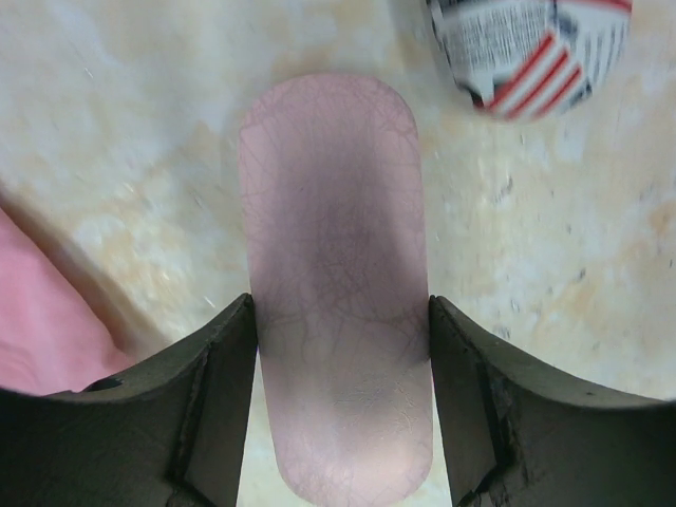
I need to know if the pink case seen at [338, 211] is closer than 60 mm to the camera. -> no
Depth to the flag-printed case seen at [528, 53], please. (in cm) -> Somewhere near 12.0 cm.
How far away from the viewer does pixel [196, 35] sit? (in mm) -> Pixel [196, 35] sits about 144 mm away.
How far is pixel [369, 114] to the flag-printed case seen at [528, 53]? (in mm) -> About 50 mm apart.
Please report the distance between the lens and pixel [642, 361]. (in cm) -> 19.4 cm, roughly.
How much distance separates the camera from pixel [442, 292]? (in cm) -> Close to 17.7 cm.
